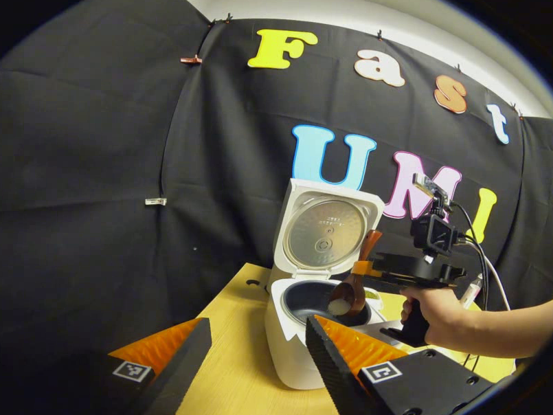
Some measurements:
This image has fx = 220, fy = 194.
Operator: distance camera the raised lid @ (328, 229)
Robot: about 19.3 inches
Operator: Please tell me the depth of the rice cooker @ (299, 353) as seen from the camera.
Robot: about 10.2 inches
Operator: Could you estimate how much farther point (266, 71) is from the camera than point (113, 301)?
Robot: about 6.5 inches
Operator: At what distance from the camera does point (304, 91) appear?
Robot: about 30.3 inches
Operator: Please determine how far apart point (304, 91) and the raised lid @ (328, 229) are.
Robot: about 25.6 inches
